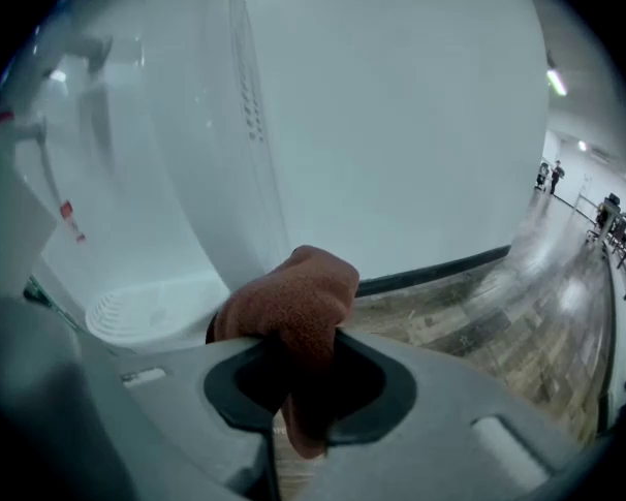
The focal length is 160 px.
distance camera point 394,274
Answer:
approximately 56.4 cm
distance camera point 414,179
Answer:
approximately 32.4 cm
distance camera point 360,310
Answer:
approximately 57.7 cm
